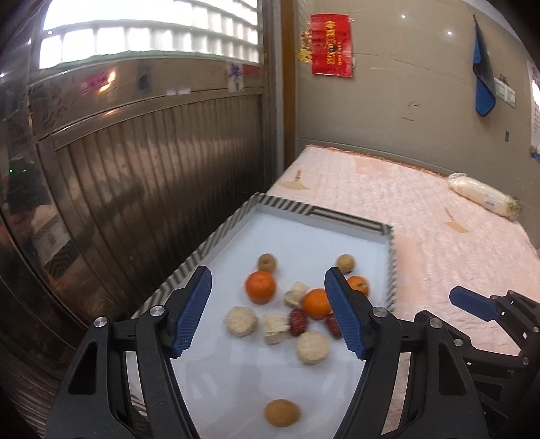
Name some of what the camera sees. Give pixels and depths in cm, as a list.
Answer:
- tray (391, 270): 20.5 cm

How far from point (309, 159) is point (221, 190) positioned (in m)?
0.261

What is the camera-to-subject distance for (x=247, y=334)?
0.575 ft

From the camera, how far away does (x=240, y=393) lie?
132 mm

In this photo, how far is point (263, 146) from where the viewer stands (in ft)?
2.212

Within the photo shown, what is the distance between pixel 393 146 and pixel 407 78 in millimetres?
298

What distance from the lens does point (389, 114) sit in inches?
24.53

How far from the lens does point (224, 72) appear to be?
14.74 inches

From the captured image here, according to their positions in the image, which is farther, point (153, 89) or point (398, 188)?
point (398, 188)

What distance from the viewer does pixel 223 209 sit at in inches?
21.20

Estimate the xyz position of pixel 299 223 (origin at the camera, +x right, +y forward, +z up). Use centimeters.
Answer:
(5.2, 32.3, -0.5)

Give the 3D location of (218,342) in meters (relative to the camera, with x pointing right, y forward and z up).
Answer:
(-0.047, 0.173, -0.119)

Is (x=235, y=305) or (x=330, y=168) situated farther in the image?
(x=330, y=168)

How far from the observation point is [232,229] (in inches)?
11.42

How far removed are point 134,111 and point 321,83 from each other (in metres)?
0.710

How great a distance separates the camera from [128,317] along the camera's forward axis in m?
0.272

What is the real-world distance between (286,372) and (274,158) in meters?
0.742
